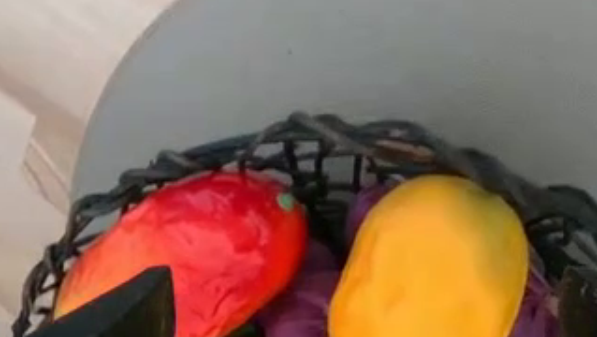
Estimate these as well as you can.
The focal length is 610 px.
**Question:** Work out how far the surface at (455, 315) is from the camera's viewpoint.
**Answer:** 17.1 centimeters

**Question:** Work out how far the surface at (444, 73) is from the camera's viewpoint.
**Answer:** 28.3 centimeters

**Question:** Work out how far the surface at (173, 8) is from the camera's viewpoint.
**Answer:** 32.7 centimeters

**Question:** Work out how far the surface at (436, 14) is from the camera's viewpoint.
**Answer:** 27.9 centimeters

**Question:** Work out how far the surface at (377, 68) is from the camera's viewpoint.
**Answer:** 29.4 centimeters

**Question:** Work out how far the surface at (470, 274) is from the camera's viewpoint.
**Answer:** 17.0 centimeters

